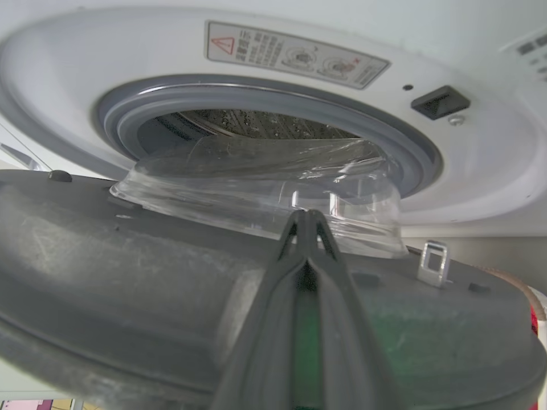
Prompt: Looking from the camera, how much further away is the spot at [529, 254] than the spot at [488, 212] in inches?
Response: approximately 7.1 inches

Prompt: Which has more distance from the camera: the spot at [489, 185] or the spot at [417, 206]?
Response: the spot at [417, 206]

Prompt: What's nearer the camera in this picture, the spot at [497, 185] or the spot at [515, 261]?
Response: the spot at [497, 185]

